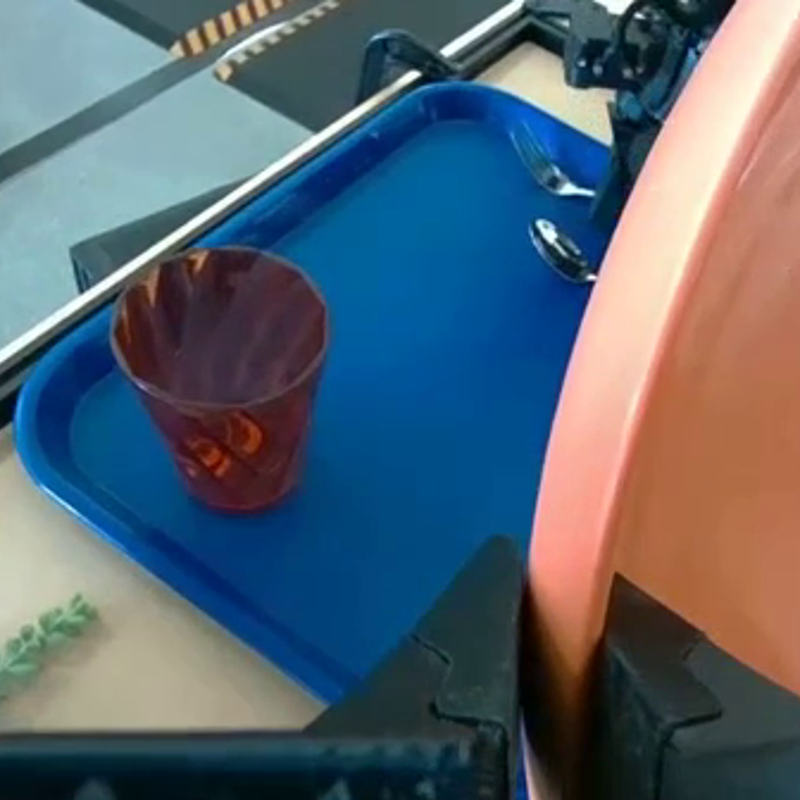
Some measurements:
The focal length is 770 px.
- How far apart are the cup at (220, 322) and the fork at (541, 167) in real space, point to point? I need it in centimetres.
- Straight line: 33.4 centimetres.
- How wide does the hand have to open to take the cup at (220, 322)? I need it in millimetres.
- 92 millimetres
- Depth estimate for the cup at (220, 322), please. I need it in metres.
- I'd say 0.379 metres.
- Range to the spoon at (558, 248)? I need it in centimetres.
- 57.4 centimetres.
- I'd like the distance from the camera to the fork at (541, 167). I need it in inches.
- About 24.1 inches from the camera.
